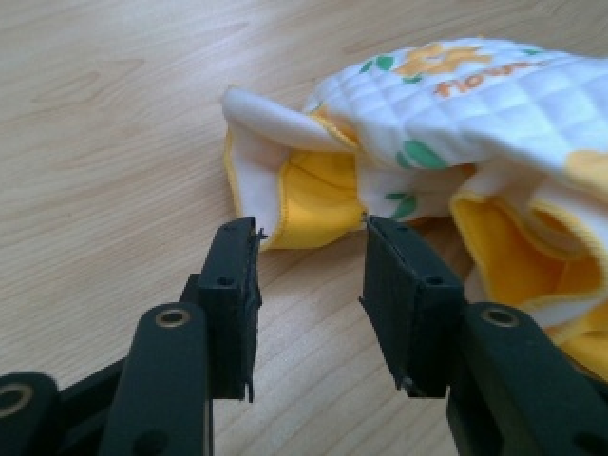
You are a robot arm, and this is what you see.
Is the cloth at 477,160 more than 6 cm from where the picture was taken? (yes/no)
yes
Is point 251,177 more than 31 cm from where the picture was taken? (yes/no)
no
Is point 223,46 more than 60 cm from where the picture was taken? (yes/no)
no
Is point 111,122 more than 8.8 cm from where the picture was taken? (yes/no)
yes
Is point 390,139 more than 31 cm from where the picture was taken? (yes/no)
no
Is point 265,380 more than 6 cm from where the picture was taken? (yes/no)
yes
